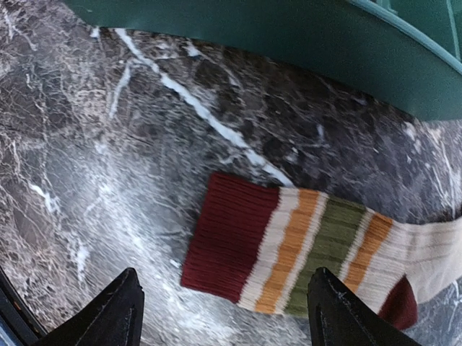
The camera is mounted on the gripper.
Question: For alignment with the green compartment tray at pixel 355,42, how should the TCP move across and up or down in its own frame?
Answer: 0.056 m to the right / 0.101 m up.

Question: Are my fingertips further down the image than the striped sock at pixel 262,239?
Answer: Yes.

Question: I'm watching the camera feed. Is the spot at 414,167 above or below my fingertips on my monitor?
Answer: Above.

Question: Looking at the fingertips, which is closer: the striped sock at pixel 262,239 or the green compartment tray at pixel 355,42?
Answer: The striped sock.

